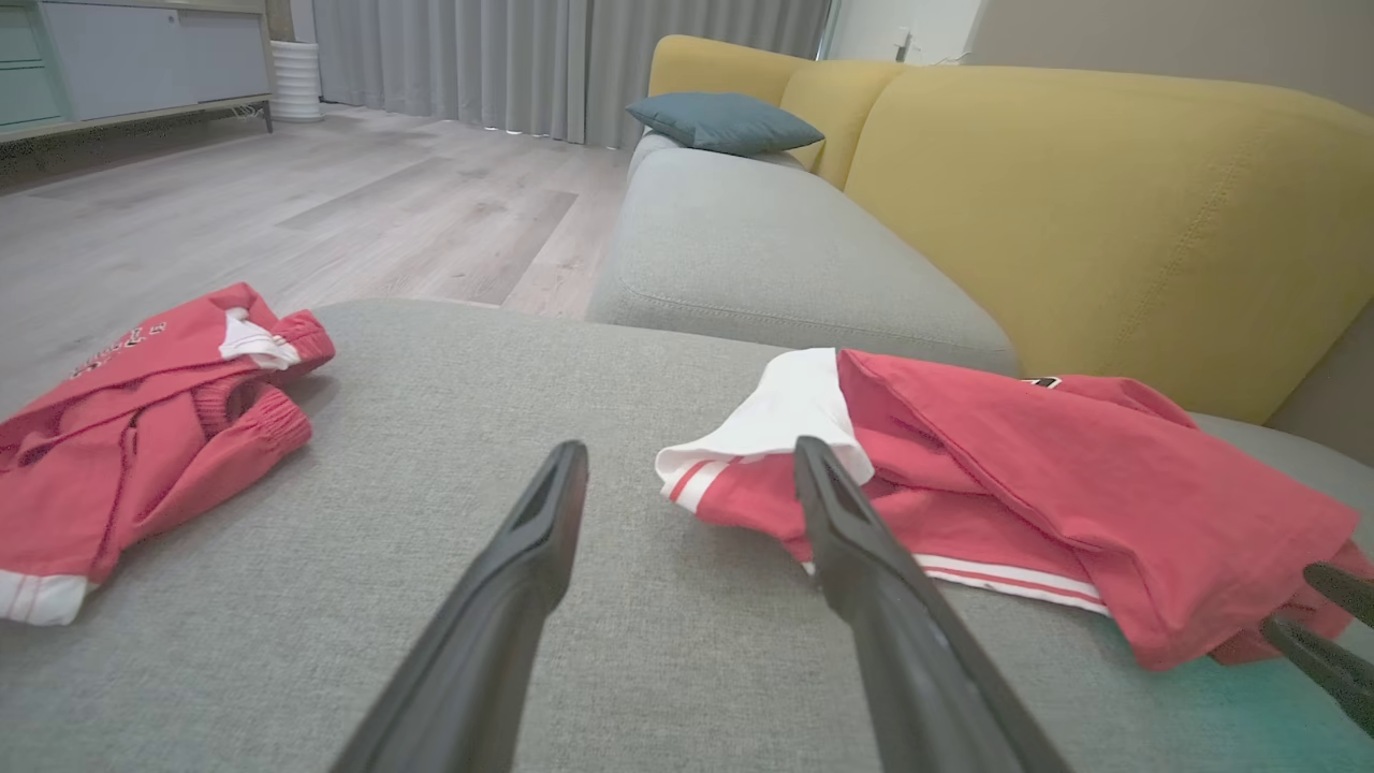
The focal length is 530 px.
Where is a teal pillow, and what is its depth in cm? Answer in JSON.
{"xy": [732, 125], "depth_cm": 155.2}
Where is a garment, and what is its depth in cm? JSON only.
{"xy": [169, 422], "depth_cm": 22.1}
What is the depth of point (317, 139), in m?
2.39
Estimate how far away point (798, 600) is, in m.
0.23
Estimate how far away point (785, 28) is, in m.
3.10
